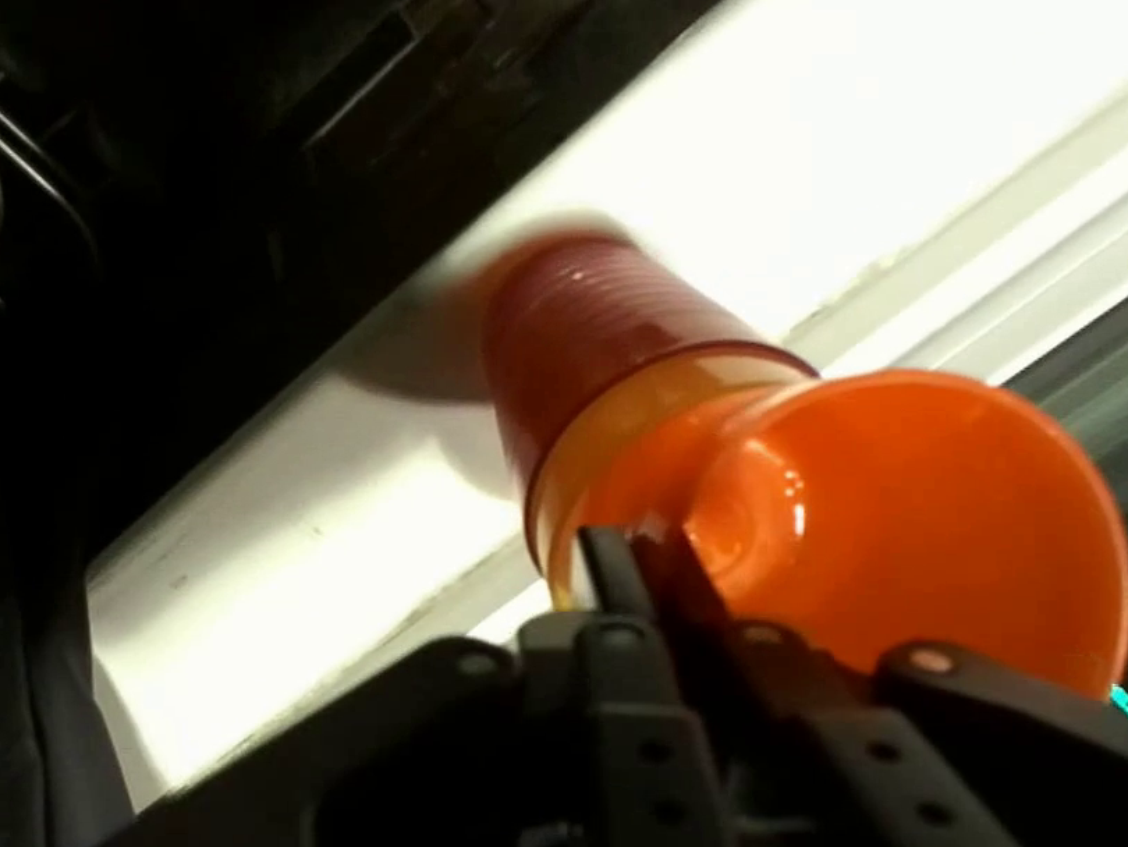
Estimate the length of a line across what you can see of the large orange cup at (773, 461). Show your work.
Physical span ≈ 13.6 cm
Edge pixels: (495, 401), (1123, 537)
Span in the image = sqrt((1123 - 495)^2 + (537 - 401)^2) = 643 px
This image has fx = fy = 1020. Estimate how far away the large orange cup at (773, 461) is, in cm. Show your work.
Depth = focal length * physical span / span in the image = 1020 * 13.6 / 643 = 21.6 cm
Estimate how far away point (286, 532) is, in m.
0.330
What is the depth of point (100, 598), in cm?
33.0
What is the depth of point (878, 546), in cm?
19.9
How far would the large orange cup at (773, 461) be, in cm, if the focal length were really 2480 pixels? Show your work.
Depth = focal length * physical span / span in the image = 2480 * 13.6 / 643 = 52.5 cm
